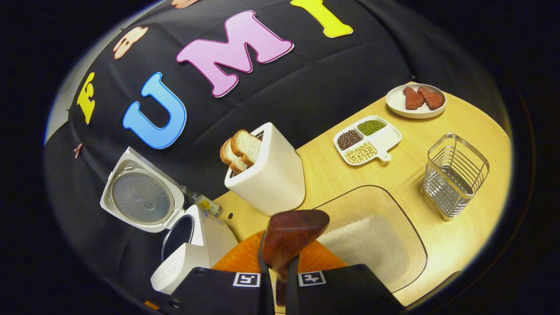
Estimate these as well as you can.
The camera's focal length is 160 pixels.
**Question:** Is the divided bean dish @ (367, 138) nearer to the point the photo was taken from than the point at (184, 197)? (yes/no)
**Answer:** Yes

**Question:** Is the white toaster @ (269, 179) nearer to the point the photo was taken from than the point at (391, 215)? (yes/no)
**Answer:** No

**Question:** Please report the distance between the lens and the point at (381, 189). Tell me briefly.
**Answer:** From the lens, the point at (381, 189) is about 26 cm away.

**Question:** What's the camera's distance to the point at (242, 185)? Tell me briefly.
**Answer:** Relative to the camera, the point at (242, 185) sits at a depth of 31 cm.

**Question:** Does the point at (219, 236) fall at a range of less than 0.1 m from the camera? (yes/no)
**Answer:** No

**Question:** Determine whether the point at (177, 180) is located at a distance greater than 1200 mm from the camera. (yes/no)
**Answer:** No

